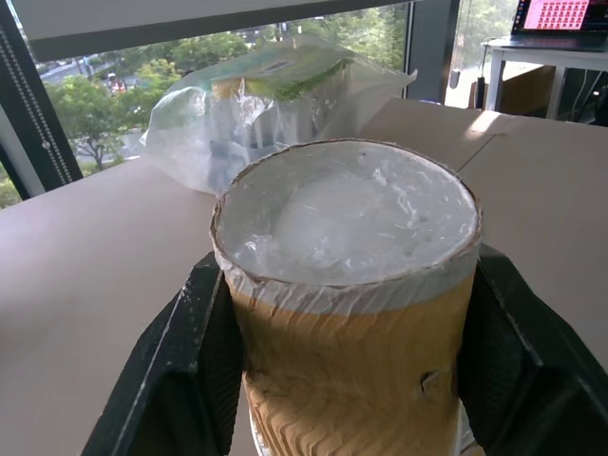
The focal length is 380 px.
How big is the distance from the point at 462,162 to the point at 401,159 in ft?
1.35

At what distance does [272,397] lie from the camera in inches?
3.02

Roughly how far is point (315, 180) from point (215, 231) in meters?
0.03

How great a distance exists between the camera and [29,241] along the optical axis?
0.38 meters

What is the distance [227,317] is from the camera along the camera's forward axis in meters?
0.07

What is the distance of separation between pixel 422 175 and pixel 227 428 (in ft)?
0.22

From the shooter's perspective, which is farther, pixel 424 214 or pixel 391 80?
pixel 391 80

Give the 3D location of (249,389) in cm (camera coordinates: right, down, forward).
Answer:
(-1.2, 3.6, 8.4)

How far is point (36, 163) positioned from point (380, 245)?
28.67 inches

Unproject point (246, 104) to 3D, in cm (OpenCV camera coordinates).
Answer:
(-5.6, -12.1, 36.2)

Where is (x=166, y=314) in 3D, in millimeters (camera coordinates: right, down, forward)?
(-25, 15, 67)

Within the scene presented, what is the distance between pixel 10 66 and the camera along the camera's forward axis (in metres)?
0.53

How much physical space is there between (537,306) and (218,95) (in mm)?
357

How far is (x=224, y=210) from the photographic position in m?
0.08

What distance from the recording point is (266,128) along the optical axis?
37.3cm

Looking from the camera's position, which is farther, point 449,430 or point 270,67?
point 270,67

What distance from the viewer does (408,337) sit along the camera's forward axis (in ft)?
0.20

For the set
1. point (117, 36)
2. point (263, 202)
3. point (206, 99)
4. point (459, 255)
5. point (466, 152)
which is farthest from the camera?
point (117, 36)

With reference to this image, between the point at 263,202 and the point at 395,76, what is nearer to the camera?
the point at 263,202

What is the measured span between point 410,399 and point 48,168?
0.74m

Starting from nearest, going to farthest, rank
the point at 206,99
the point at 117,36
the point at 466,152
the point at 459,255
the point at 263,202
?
the point at 459,255 < the point at 263,202 < the point at 206,99 < the point at 466,152 < the point at 117,36

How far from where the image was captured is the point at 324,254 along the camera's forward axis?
0.217 feet

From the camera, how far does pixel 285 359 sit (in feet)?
0.22
